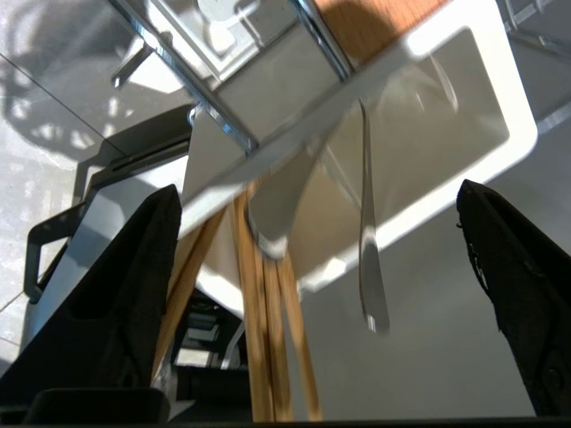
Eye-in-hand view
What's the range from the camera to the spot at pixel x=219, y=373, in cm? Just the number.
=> 47.1
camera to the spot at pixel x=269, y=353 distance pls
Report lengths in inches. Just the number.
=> 7.2
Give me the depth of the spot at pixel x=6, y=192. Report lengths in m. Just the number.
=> 0.783
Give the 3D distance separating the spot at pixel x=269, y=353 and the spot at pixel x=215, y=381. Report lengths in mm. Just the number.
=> 310
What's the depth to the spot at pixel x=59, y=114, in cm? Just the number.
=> 71.7
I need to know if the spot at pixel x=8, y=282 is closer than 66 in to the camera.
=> Yes
